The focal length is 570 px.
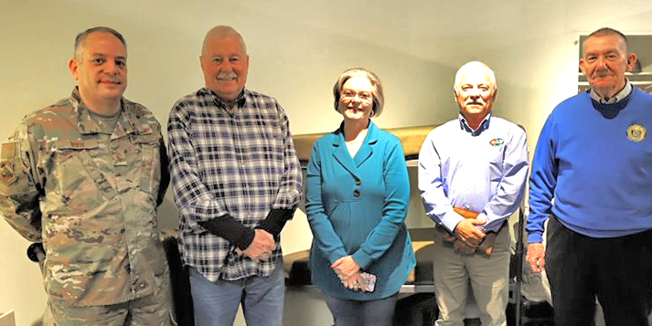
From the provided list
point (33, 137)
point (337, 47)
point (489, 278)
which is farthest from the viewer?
point (337, 47)

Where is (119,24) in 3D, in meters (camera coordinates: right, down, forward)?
(-1.03, -0.69, 2.85)

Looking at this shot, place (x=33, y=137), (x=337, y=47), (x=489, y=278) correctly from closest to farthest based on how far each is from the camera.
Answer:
(x=33, y=137) → (x=489, y=278) → (x=337, y=47)

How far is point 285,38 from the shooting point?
3.13m

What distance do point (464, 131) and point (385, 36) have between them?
0.95 m

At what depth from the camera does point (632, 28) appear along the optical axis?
3056 mm

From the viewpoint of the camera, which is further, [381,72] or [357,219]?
[381,72]

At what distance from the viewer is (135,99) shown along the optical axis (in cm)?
292

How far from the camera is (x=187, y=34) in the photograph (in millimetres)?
2963

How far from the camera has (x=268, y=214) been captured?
7.72 ft

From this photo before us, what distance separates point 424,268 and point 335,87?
114cm

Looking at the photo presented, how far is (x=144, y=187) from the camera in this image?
224 centimetres

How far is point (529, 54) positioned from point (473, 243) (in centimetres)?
135

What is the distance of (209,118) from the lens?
7.66ft

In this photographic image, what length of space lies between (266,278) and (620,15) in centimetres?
238

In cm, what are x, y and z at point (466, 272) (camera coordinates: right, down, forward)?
(66, 51, 263)

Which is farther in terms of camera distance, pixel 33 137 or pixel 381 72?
pixel 381 72

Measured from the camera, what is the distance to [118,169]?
86.4 inches

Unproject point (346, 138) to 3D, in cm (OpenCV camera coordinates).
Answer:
(9, -11, 251)

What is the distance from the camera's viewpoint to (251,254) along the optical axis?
2.28 meters

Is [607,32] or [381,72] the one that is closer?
[607,32]

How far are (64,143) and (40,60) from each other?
83 cm

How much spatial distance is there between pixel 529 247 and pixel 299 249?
1362 millimetres
